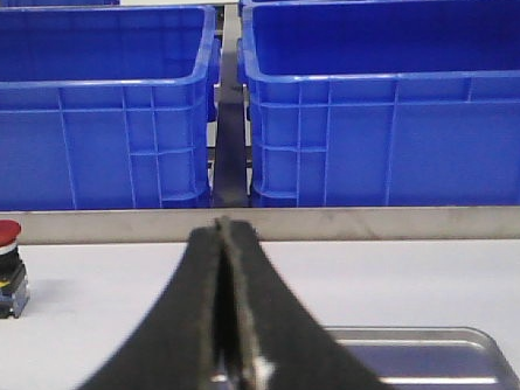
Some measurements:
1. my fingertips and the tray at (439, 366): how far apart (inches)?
That's about 14.5 in.
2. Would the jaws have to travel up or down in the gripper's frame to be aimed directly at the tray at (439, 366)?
It's down.
